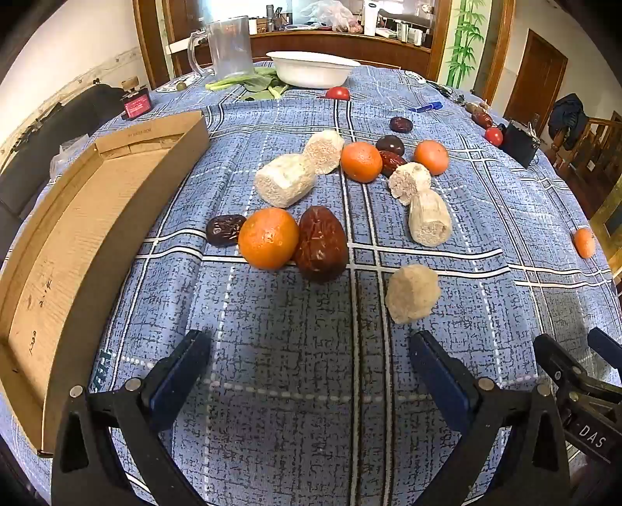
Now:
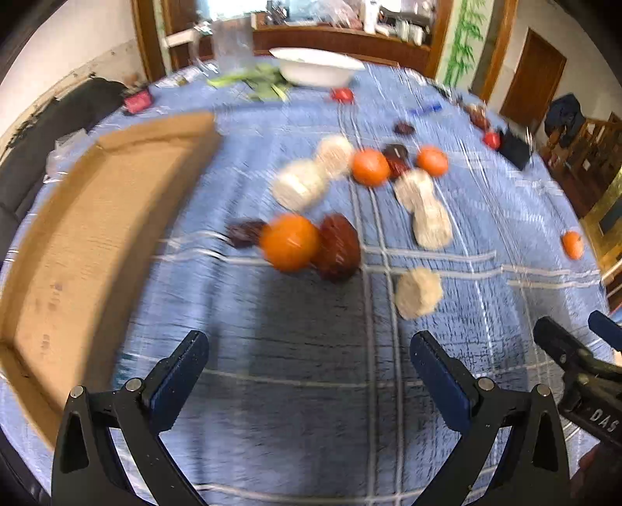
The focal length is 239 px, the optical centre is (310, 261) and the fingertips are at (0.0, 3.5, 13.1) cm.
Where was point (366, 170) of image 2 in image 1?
[356, 164]
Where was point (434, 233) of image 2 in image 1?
[432, 229]
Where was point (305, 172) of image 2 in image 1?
[290, 167]
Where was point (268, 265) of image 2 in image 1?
[247, 263]
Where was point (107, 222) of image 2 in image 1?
[96, 222]
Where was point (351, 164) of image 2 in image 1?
[342, 158]
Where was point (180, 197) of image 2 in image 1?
[167, 196]
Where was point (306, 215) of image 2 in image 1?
[290, 211]
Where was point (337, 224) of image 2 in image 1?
[320, 218]
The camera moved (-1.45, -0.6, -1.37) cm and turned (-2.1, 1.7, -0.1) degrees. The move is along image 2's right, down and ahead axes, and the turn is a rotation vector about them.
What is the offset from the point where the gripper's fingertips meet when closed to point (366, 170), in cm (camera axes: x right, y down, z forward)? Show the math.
Match in image 1: (356, 164)
Lens distortion: small
With the camera's turn undone = (356, 164) rotated by (2.1, -1.7, 0.1) degrees = (350, 154)
Disparity in x = 350 - 366 = -16 px
Pixels from centre = 350 - 310 = 40 px
Depth = (focal length · move right - pixels from centre · move ahead) / disparity = (239 · (-1.45) - 40 · (-1.37)) / (-16) = (-346.55 - (-54.8)) / (-16) = -291.75 / (-16) = 18.2 cm
Right of the camera ≈ 4.6 cm
Down from the camera ≈ -7.5 cm
Offset = (right, down, depth) - fingertips = (4.6, -7.5, 18.2) - (0.0, 3.5, 13.1) = (4.6, -11.0, 5.1) cm
Between the fingers? no
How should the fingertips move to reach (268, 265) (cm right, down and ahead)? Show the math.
Match in image 1: (247, 263)
Lens distortion: small
With the camera's turn undone = (247, 263) rotated by (2.1, -1.7, 0.1) degrees = (239, 254)
Disparity in x = 239 - 268 = -29 px
Pixels from centre = 239 - 310 = -71 px
Depth = (focal length · move right - pixels from centre · move ahead) / disparity = (239 · (-1.45) - (-71) · (-1.37)) / (-29) = (-346.55 - 97.27) / (-29) = -443.82 / (-29) = 15.3 cm
Right of the camera = (x - centre x) · depth / focal length = (268 - 310) · 15.3 / 239 = -2.7 cm
Down from the camera = (y - centre y) · depth / focal length = (265 - 261) · 15.3 / 239 = 0.3 cm
Offset = (right, down, depth) - fingertips = (-2.7, 0.3, 15.3) - (0.0, 3.5, 13.1) = (-2.7, -3.2, 2.2) cm
Between the fingers? no
